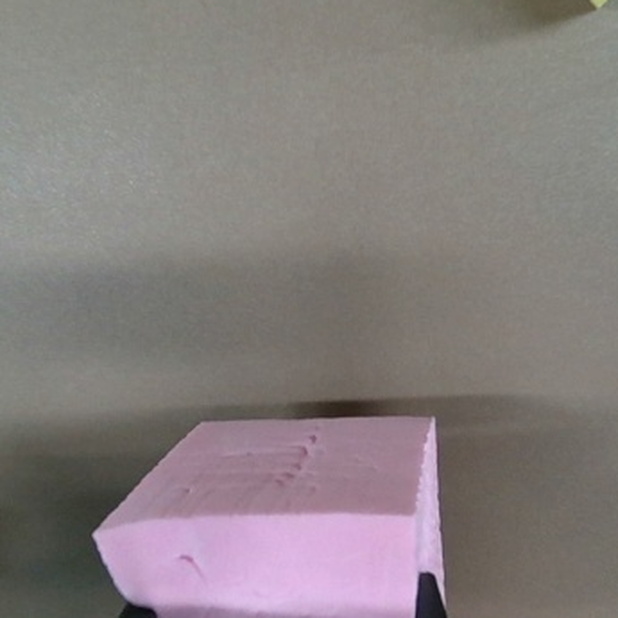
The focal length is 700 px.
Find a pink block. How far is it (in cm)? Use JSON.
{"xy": [276, 540], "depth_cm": 12.6}
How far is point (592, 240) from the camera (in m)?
0.19
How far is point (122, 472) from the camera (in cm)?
23.6
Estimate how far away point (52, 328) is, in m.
0.23
